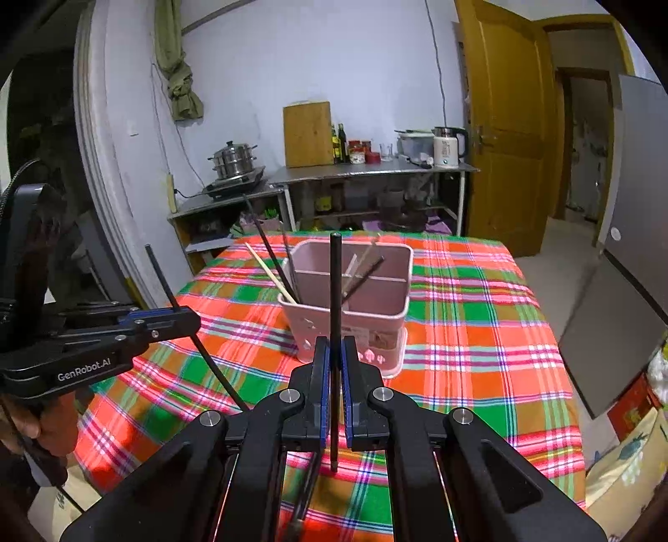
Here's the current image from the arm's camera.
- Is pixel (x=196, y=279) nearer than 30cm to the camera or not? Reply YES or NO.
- NO
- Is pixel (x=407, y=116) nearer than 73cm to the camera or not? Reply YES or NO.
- NO
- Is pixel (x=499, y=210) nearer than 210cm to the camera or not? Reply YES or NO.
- YES
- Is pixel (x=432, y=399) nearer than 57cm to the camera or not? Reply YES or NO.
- YES
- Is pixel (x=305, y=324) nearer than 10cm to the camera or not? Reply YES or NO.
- NO
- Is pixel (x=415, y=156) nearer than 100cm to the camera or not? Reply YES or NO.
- NO
